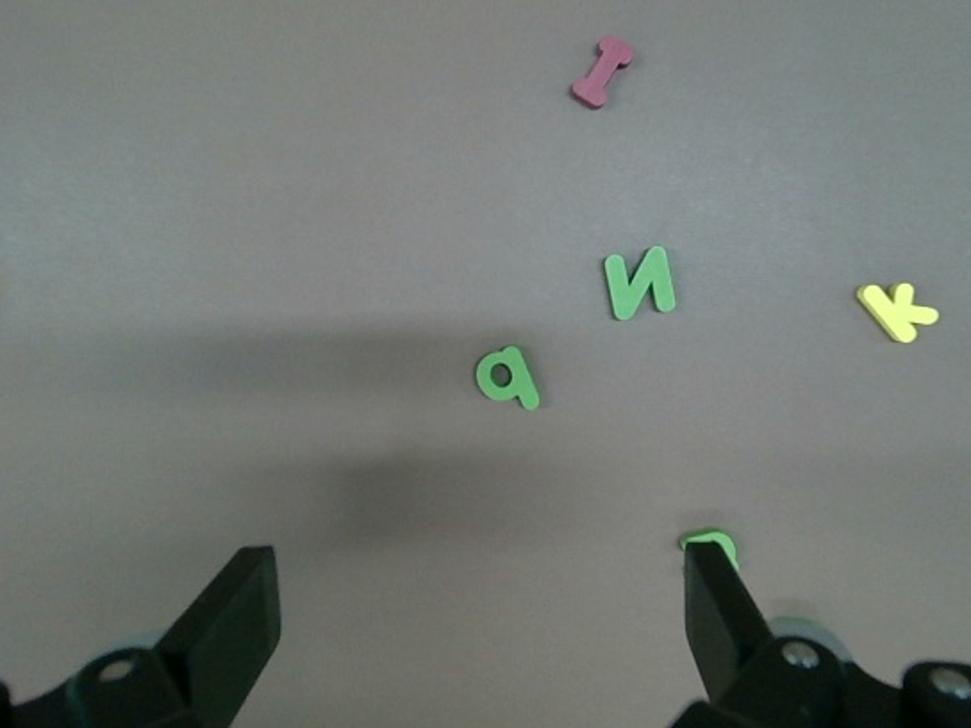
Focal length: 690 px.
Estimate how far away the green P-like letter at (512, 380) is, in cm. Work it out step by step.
True span ≈ 2.5 cm
Edges: (482, 392), (530, 374)
Apparent span = sqrt((530 - 482)^2 + (392 - 374)^2) = 51 px
Distance from the camera = focal length * true span / apparent span = 690 * 2.5 / 51 = 33.8 cm
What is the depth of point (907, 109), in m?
0.33
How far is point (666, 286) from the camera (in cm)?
32.8
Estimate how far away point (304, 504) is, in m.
0.34
